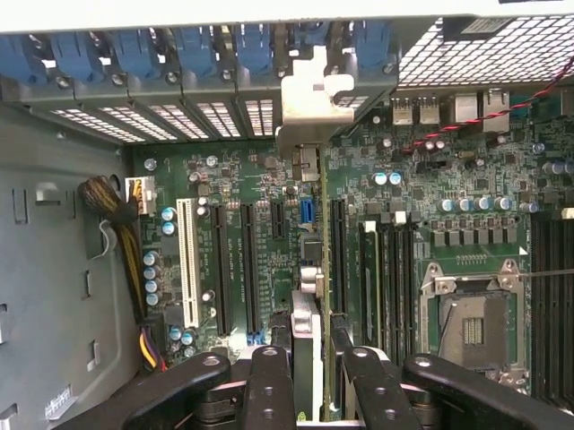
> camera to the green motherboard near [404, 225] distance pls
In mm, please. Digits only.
235
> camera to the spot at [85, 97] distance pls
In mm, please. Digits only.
131
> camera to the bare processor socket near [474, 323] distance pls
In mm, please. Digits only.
252
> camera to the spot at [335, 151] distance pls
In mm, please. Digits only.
244
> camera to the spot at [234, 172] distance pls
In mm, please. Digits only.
242
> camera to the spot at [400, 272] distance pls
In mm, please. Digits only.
248
